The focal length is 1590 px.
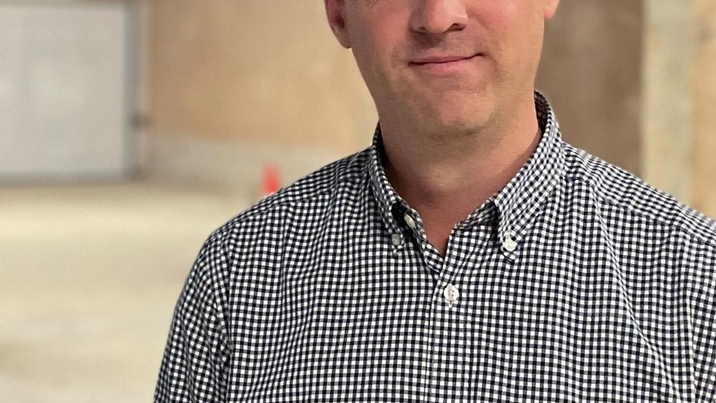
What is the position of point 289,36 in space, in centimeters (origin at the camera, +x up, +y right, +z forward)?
(166, -69, 1613)

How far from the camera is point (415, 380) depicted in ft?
4.26

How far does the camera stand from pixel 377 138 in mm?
1410

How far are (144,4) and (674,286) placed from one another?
59.7 feet

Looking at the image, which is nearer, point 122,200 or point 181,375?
point 181,375

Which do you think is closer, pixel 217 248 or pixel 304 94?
pixel 217 248

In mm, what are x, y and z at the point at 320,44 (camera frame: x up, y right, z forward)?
(1514, -359, 15430)

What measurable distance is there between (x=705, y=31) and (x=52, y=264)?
8.15 meters

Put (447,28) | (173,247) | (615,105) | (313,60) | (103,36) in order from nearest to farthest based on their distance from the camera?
(447,28), (615,105), (173,247), (313,60), (103,36)

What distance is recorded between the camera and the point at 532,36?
131 cm

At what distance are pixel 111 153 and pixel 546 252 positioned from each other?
18.0 m

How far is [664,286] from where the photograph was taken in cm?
127

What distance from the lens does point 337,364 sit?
1.33m

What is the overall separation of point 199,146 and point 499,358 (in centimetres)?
1682

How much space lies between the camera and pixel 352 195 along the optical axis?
1.40 metres

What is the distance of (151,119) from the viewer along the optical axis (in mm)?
19111

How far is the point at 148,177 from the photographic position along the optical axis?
1907cm

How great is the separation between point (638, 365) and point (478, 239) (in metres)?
0.17

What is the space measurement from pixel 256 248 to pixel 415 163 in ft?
0.55

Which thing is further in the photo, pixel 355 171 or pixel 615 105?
pixel 615 105

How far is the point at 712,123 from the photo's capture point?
11.4ft

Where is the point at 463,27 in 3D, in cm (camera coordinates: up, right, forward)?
(14, 8, 126)

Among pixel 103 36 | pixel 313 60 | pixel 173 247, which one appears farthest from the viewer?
pixel 103 36
